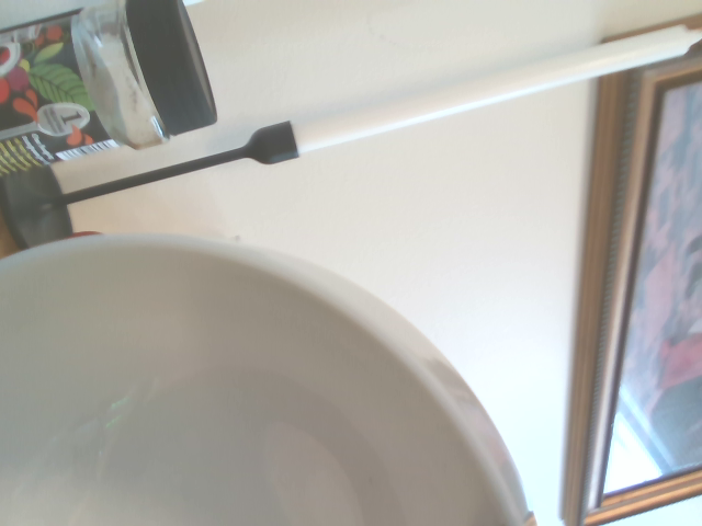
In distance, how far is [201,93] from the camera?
0.31 meters

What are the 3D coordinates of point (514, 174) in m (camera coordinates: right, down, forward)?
(0.158, -0.080, 0.650)

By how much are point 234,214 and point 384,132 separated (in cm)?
15.4

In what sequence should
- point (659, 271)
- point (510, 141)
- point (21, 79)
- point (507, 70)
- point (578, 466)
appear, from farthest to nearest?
1. point (578, 466)
2. point (659, 271)
3. point (510, 141)
4. point (507, 70)
5. point (21, 79)

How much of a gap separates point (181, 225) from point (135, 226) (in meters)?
0.04

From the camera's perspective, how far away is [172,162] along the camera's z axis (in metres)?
0.55

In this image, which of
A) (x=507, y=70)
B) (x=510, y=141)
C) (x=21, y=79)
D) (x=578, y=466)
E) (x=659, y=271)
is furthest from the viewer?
(x=578, y=466)

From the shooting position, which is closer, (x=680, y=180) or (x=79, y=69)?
(x=79, y=69)

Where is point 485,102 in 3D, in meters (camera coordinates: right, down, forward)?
(0.109, -0.127, 0.549)

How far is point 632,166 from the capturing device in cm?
64.4

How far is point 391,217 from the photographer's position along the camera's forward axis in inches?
25.27

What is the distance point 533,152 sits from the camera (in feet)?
2.11

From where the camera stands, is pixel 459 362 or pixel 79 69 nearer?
pixel 79 69

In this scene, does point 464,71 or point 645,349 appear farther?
point 645,349

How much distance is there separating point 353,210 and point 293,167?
7.5 cm

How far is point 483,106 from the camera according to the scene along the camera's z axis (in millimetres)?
604

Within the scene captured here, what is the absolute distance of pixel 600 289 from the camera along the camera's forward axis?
29.47 inches

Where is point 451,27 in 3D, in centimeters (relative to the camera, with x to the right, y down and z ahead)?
(8.1, -18.9, 55.1)

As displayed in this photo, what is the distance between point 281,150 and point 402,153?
0.15 metres

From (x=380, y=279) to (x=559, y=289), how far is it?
0.21 m

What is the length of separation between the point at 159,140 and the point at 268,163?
18.0cm

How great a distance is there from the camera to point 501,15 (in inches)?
21.85

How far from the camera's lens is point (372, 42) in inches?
21.36
